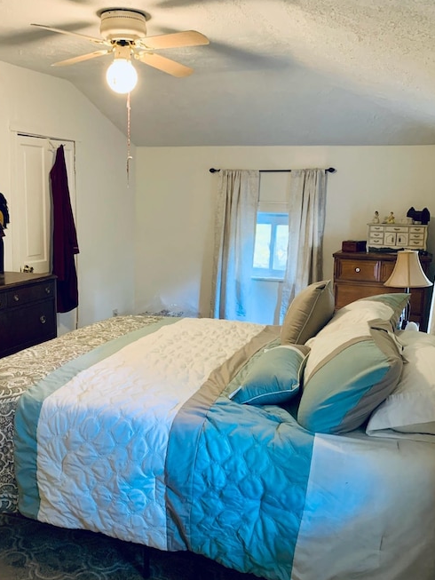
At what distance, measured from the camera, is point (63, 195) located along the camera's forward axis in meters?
4.58

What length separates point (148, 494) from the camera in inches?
73.9

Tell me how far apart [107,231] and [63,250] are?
0.92m

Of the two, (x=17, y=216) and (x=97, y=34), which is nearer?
(x=97, y=34)

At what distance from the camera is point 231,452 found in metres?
1.81

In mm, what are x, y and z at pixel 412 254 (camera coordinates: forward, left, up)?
(3332, -1229, 223)

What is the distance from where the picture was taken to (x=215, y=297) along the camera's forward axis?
574 centimetres

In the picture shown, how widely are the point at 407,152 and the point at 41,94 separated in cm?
337

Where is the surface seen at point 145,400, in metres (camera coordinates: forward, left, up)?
(2.01, 0.28, -0.43)

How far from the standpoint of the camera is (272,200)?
18.1ft

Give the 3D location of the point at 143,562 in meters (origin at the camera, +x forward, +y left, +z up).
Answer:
(2.10, 0.30, -1.11)

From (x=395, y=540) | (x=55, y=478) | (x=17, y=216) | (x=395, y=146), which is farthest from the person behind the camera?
(x=395, y=146)

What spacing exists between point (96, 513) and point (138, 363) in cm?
71

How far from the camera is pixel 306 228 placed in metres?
5.36

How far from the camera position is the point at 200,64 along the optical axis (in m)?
3.95

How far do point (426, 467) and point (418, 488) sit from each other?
0.23 feet

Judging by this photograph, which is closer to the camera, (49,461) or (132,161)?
(49,461)

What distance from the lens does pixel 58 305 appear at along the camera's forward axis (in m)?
4.67

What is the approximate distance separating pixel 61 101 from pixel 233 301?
8.59ft

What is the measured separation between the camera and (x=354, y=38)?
8.74 ft

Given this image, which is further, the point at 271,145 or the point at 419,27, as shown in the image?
the point at 271,145

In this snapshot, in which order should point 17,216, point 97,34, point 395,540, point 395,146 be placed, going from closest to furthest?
point 395,540, point 97,34, point 17,216, point 395,146

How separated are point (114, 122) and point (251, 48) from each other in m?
2.28
